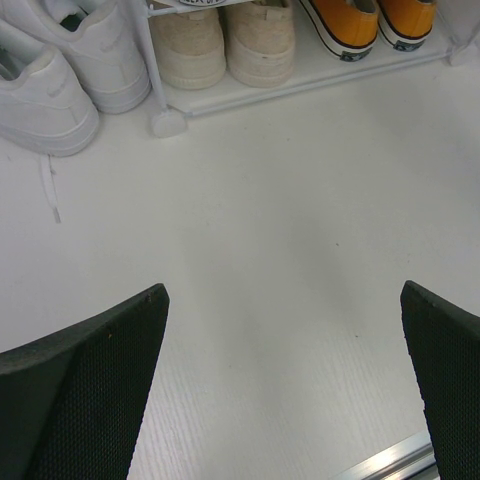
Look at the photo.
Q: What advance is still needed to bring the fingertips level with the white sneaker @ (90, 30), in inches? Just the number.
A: 11.2
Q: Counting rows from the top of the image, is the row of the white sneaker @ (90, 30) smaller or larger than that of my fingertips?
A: smaller
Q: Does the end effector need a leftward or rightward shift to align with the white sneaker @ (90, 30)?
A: left
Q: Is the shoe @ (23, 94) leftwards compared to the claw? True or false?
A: true
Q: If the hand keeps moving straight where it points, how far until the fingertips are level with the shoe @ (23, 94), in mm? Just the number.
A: 232
